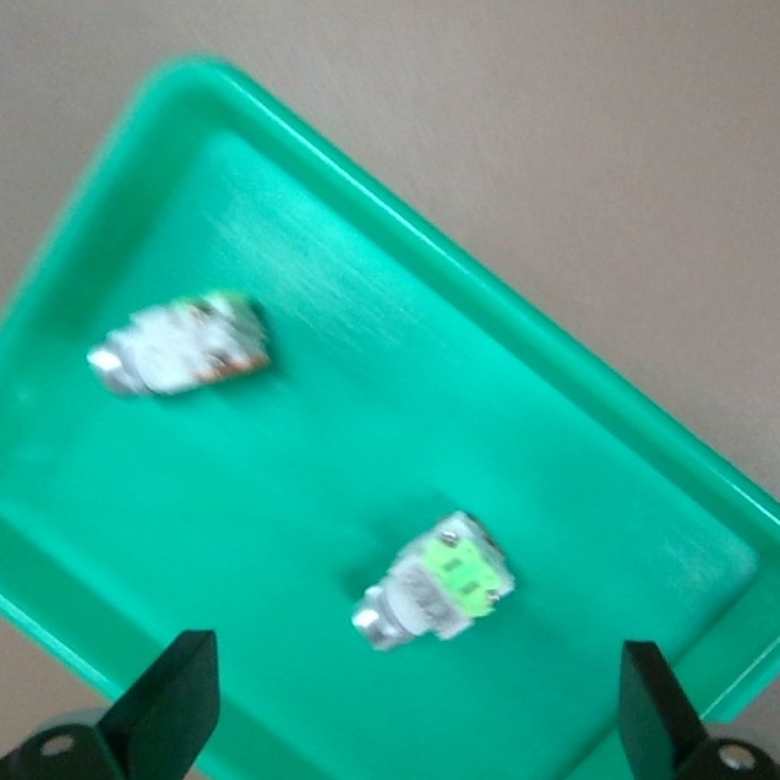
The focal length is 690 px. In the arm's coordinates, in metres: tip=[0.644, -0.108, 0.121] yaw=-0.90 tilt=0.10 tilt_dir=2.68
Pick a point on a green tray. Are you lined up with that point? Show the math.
Green tray: at (239, 509)
Going straight down, the gripper lands at: (460, 542)
Error right in the image ~ -0.103 m
Error up in the image ~ 0.005 m
Image right, in the arm's axes = (cos(yaw), sin(yaw)) = (cos(-0.90), sin(-0.90)) = (0.622, -0.783)
Image up, in the arm's axes = (-sin(yaw), cos(yaw)) = (0.783, 0.622)
Move = error right * image right + error up * image up = -0.103 * (0.622, -0.783) + 0.005 * (0.783, 0.622) = (-0.060, 0.084) m
Target = tip + move = (0.644, -0.108) + (-0.060, 0.084) = (0.584, -0.024) m
Length of the move = sqrt((-0.060)**2 + 0.084**2) = 0.103 m
Lined up (within 0.02 m)? 0.103 >= 0.02, so no
